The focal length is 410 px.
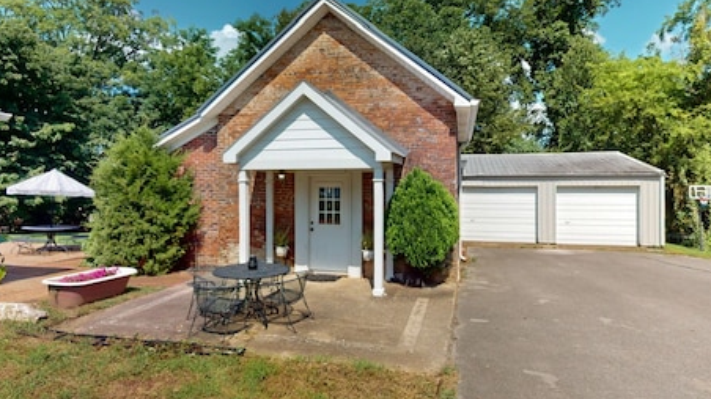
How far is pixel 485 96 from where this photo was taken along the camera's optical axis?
2432 cm

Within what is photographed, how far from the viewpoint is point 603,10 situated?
30.4 meters

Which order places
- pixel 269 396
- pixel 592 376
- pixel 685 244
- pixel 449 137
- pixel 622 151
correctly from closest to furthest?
pixel 269 396 → pixel 592 376 → pixel 449 137 → pixel 685 244 → pixel 622 151

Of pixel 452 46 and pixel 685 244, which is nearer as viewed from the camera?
pixel 685 244

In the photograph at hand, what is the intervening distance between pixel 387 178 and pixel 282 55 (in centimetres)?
436

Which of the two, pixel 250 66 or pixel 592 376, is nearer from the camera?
pixel 592 376

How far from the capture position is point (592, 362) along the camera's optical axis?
17.1 ft

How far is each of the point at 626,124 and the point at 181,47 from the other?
29553 mm

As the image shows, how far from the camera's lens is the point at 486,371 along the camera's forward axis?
4.89 meters

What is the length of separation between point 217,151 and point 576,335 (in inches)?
347

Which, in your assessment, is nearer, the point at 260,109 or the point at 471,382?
the point at 471,382

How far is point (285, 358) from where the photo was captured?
5002mm

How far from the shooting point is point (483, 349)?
5.60m

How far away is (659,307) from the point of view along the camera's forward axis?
7.82 metres

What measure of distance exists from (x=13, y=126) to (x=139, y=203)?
14.8 m

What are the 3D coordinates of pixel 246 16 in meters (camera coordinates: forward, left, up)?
(27.63, 7.39, 12.47)

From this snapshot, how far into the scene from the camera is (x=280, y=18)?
28471 millimetres

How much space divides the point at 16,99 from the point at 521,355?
2451 cm

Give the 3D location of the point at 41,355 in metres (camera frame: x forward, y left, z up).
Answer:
(5.01, 3.73, -1.85)

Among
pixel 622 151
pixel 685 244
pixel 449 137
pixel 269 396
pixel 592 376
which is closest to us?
pixel 269 396

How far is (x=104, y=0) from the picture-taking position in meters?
32.3

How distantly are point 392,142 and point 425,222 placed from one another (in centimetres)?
200

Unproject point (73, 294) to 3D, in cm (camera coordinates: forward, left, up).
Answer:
(706, 475, -159)
